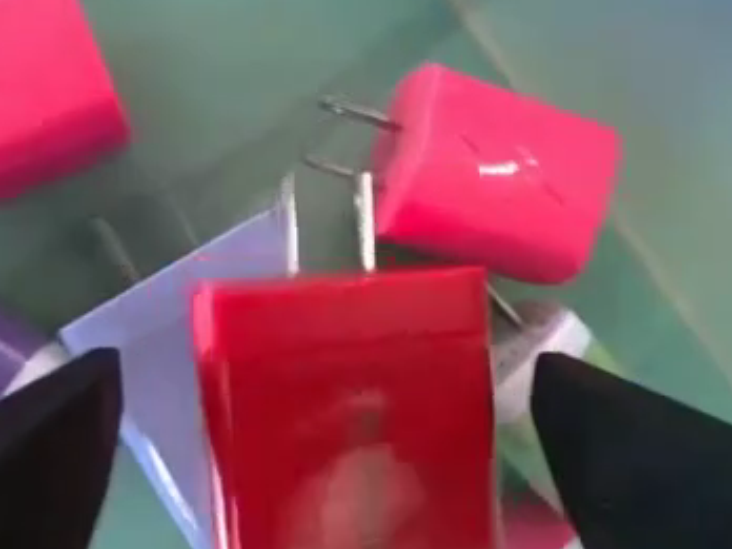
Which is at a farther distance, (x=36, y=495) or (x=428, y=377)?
(x=428, y=377)

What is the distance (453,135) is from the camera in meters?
0.133

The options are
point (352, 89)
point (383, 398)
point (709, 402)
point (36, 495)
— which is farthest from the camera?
point (709, 402)

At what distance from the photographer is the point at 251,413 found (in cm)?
10.2

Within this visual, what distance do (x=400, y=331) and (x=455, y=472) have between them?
2.4 centimetres

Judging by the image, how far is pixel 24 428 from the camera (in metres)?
0.072

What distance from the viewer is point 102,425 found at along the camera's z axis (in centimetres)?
9.2

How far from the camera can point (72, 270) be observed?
14.7 cm

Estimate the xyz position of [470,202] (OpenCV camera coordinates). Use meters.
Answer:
(0.019, -0.014, 0.134)

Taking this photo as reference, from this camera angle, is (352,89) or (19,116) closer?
(19,116)

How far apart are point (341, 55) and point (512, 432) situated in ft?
0.306

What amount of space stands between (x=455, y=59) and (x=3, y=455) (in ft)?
0.455

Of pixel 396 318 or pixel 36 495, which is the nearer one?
pixel 36 495

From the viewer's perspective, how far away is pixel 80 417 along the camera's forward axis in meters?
0.084

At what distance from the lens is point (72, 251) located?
14.7 centimetres

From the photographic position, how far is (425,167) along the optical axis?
0.132m

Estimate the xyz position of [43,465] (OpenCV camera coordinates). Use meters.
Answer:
(-0.037, 0.022, 0.073)

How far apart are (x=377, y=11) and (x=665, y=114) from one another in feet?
0.252

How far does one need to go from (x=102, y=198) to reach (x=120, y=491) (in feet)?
0.221

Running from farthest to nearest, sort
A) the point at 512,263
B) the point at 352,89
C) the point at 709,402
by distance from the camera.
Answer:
the point at 709,402 → the point at 352,89 → the point at 512,263

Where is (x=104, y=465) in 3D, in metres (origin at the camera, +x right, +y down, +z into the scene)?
(-0.037, 0.027, 0.093)

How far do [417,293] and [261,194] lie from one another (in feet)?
0.207

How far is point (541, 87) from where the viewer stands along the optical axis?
174mm
